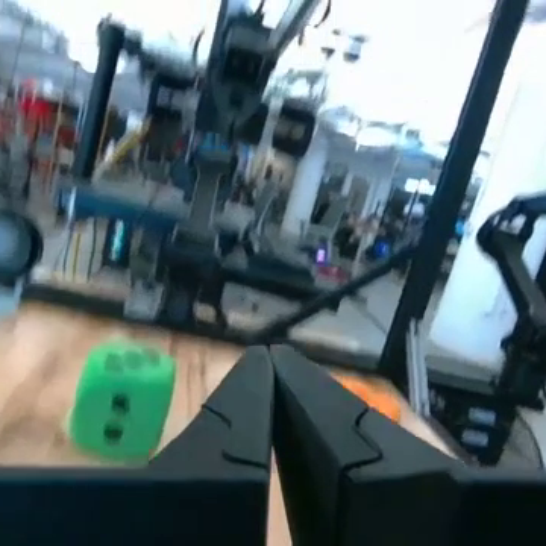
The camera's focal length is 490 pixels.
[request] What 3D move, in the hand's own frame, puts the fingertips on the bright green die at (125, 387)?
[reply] You'd move 9.5 centimetres to the left, 16.9 centimetres down and 25.5 centimetres forward.
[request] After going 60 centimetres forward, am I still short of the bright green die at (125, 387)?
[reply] no
